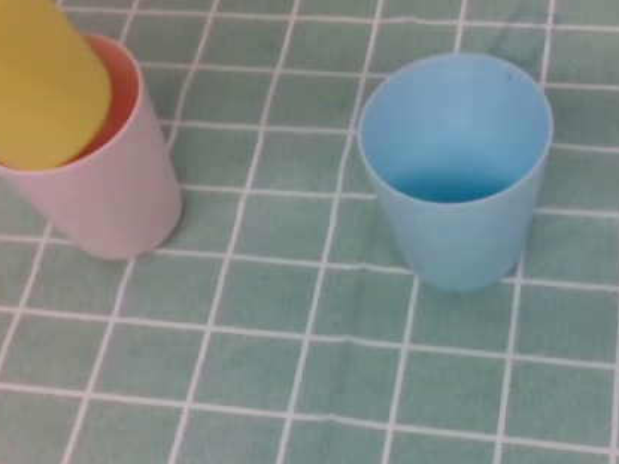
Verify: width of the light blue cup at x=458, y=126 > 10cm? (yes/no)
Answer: No.
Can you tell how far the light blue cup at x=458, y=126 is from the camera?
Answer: Roughly 404mm.
